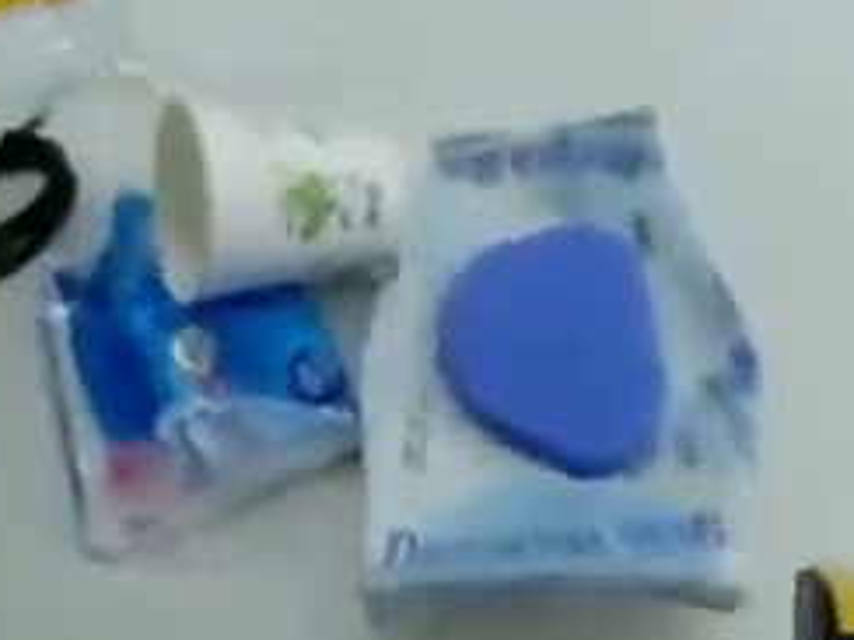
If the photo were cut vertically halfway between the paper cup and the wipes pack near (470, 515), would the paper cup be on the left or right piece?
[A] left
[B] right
A
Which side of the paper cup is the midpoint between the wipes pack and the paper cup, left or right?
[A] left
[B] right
B
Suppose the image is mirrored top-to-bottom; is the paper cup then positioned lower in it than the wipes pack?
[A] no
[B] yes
B
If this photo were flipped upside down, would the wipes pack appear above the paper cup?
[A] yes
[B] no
A
